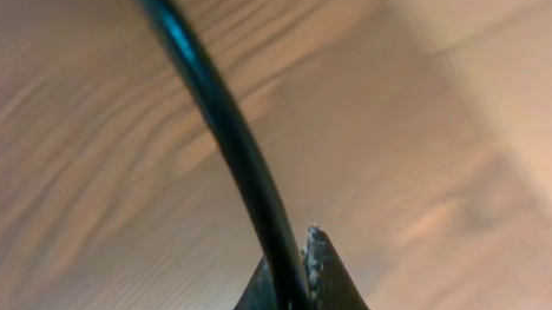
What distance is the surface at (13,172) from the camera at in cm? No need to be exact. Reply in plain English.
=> Approximately 27 centimetres.
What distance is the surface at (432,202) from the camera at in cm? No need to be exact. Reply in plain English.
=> Approximately 35 centimetres.
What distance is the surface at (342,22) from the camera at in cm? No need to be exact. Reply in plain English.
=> Approximately 35 centimetres.
